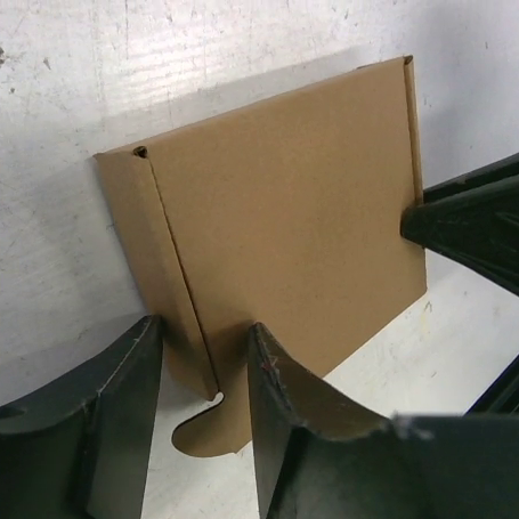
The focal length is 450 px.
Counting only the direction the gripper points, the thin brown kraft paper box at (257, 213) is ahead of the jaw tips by 25 mm.
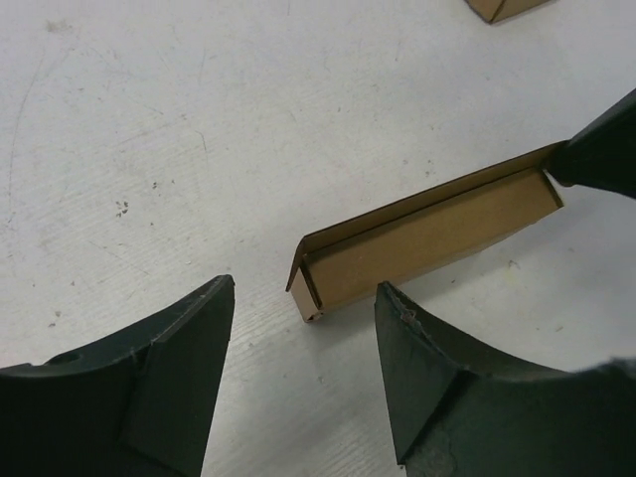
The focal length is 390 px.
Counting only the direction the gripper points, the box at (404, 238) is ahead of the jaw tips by 31 mm.
